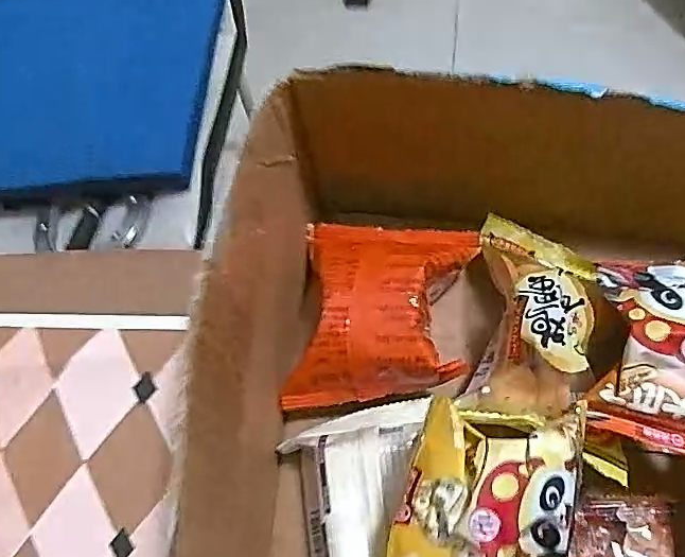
(1) For this image, determine the depth of point (397, 420).
Options: 0.579 m | 0.293 m
Solution: 0.293 m
(2) For this image, determine the depth of point (88, 381).
Options: 1.203 m | 2.242 m | 0.646 m | 0.347 m
Solution: 0.347 m
(3) For this image, determine the depth of point (58, 515).
Options: 0.170 m | 0.092 m | 0.315 m
Solution: 0.315 m
(4) For this image, determine the depth of point (613, 151).
Options: 0.278 m | 0.089 m | 0.190 m | 0.130 m
Solution: 0.278 m
(5) For this image, determine the depth of point (506, 73).
Options: 0.999 m | 1.549 m
Solution: 1.549 m
(6) For this image, determine the depth of point (309, 88).
Options: 0.445 m | 0.276 m
Solution: 0.276 m
(7) How far away from the viewer does point (271, 541) sit?
Options: 0.287 m | 0.202 m | 0.408 m
Solution: 0.287 m
